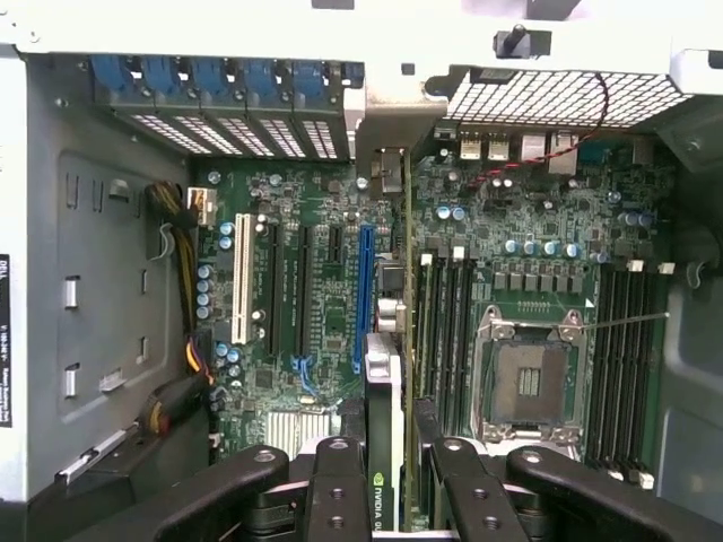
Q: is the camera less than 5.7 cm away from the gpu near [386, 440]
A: no
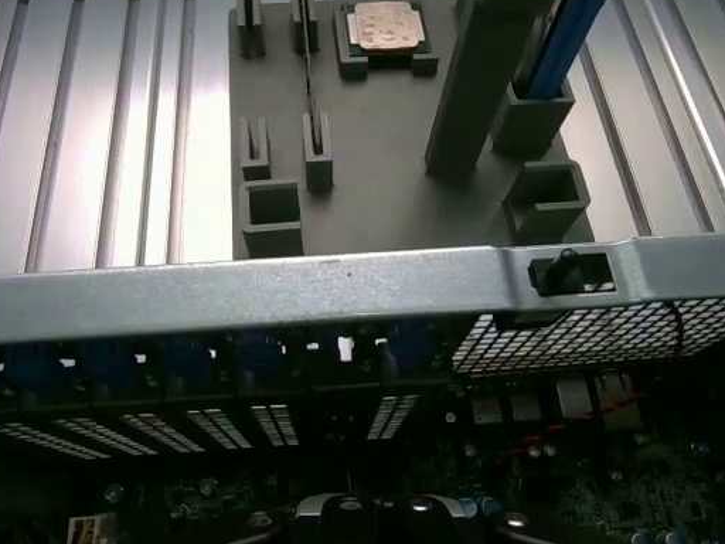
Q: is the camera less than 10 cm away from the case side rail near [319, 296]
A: no
